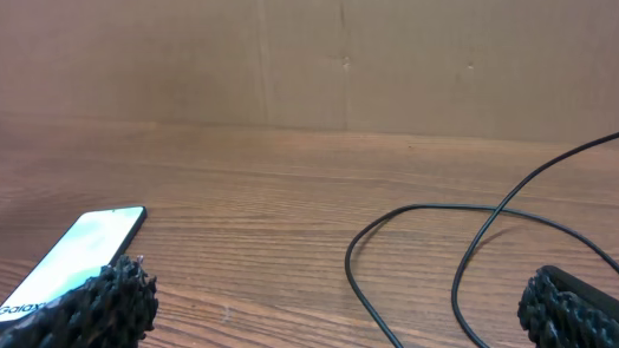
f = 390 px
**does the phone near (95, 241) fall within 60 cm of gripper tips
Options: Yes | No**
Yes

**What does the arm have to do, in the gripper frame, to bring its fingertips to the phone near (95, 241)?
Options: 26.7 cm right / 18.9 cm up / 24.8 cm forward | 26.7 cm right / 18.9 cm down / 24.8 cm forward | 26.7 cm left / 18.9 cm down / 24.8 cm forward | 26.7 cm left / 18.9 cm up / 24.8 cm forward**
26.7 cm left / 18.9 cm down / 24.8 cm forward

